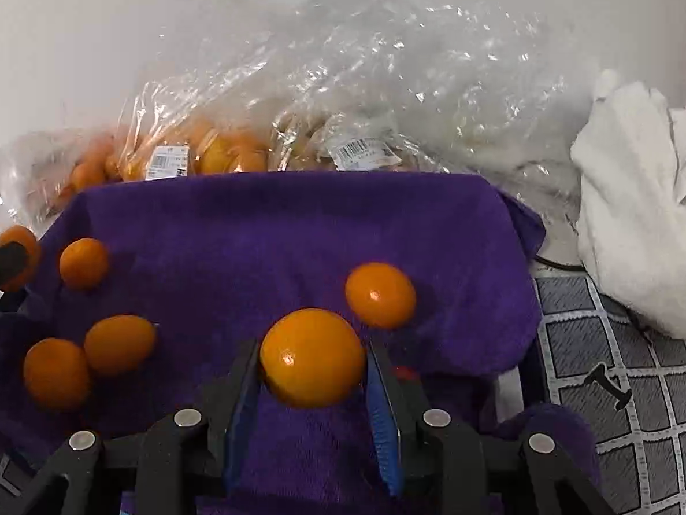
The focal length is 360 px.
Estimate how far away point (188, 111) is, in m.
0.321
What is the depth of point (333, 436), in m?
0.139
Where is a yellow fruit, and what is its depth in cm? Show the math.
Position in the image: (312, 356)
Edges: (263, 369), (362, 346)
Size in the image = √((362 − 263)² + (369 − 346)²) = 102 px
True size ≈ 3.2 cm
Depth = focal length × true size / size in the image = 360 × 3.2 / 102 = 11.3 cm
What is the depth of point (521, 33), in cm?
19.1
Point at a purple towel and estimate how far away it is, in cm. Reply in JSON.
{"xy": [212, 259], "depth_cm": 23.2}
